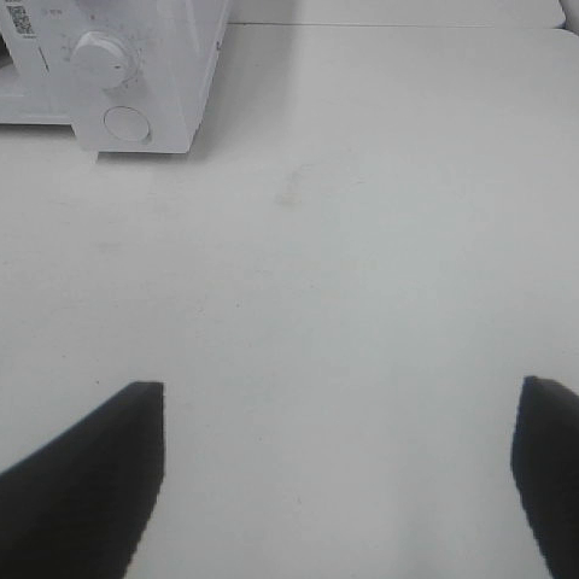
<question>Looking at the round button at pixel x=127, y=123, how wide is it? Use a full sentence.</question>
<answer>Width-wise, the round button at pixel x=127, y=123 comes in at 3.5 centimetres.</answer>
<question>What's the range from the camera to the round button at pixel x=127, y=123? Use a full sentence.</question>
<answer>By my estimate, the round button at pixel x=127, y=123 is 48.9 centimetres from the camera.</answer>
